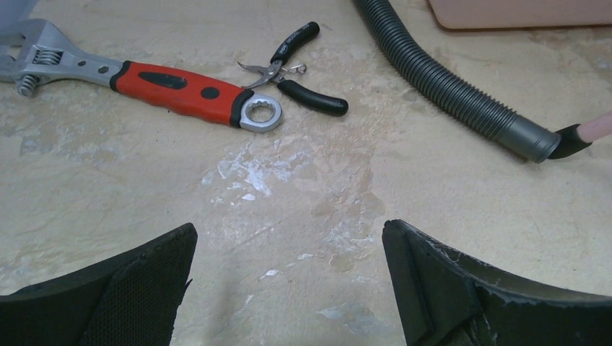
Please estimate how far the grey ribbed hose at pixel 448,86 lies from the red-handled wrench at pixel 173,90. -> Best guess: 20.8cm.
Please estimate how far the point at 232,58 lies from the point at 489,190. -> Best guess: 23.0cm.
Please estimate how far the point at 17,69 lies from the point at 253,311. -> Best guess: 26.5cm.
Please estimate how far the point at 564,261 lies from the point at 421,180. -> Best guess: 10.0cm.
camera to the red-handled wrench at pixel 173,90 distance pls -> 23.2cm or so.
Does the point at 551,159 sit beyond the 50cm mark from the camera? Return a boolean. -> false
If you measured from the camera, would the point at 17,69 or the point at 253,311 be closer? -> Pretty sure it's the point at 253,311.
